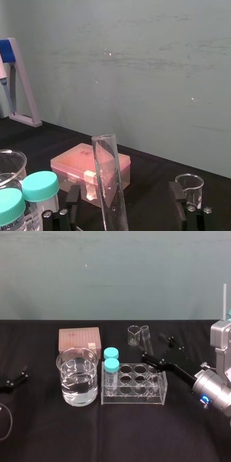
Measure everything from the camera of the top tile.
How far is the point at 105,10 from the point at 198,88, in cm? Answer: It's about 43.2 centimeters.
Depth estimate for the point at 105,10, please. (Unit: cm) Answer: 81.5 centimeters.
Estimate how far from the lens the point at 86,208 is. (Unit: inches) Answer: Depth: 14.3 inches.
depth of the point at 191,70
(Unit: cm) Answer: Close to 68.4 centimeters.
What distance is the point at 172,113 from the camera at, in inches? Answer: Somewhere near 30.4 inches.
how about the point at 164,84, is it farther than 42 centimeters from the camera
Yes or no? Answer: Yes
